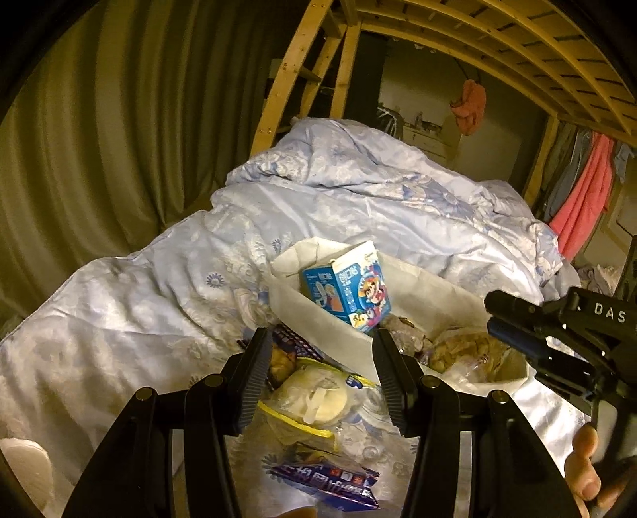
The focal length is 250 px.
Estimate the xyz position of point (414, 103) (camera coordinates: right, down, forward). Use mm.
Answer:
(975, -1786, 2022)

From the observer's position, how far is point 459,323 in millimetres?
308

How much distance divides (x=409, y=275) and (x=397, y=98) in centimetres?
261.3

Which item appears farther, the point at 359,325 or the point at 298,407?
the point at 359,325

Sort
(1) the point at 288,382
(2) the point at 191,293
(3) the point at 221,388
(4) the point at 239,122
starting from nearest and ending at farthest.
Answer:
1. (3) the point at 221,388
2. (1) the point at 288,382
3. (2) the point at 191,293
4. (4) the point at 239,122

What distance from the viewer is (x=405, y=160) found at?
617mm

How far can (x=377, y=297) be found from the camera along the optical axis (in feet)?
1.058

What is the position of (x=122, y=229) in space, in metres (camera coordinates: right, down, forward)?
(-0.913, -0.187, 0.823)

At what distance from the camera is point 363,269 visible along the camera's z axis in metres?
0.305

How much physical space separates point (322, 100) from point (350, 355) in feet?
3.959

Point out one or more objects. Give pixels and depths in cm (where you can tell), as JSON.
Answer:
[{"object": "rumpled quilt", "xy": [319, 199], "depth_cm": 56.4}, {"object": "white fabric bin", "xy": [315, 315], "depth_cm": 25.1}, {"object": "blue snack packet", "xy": [327, 486]}, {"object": "green curtain", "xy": [100, 140]}, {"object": "blue cartoon carton", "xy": [345, 287], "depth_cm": 28.4}]

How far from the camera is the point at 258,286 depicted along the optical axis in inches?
13.93

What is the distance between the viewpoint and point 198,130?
121.8cm

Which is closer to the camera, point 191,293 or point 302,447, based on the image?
point 302,447

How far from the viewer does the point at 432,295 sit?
33.2 centimetres

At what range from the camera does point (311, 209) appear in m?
0.546

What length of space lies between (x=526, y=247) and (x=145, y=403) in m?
0.879

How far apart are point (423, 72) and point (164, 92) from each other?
243.6cm
